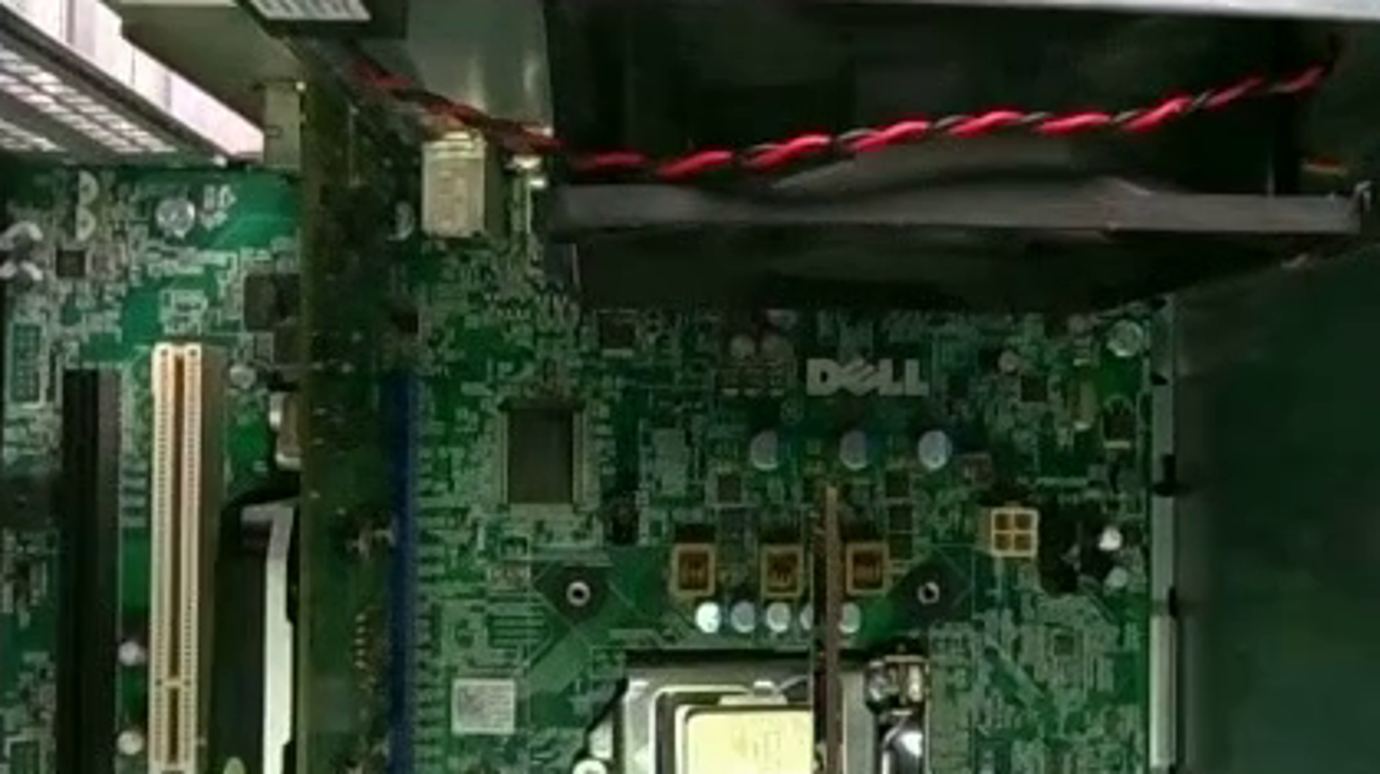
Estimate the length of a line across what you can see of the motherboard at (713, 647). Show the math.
Real size ≈ 24.2 cm
Edges: (1, 647), (1147, 647)
Size in pixels = 1147 − 1 = 1146 px
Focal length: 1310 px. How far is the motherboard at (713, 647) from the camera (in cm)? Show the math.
Depth = focal length × real size / size in pixels = 1310 × 24.2 / 1146 = 27.7 cm
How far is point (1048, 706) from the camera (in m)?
0.284
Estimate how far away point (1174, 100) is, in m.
0.134
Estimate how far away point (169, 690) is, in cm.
25.6
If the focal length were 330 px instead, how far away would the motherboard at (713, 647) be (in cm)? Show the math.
Depth = focal length × real size / size in pixels = 330 × 24.2 / 1146 = 7.0 cm
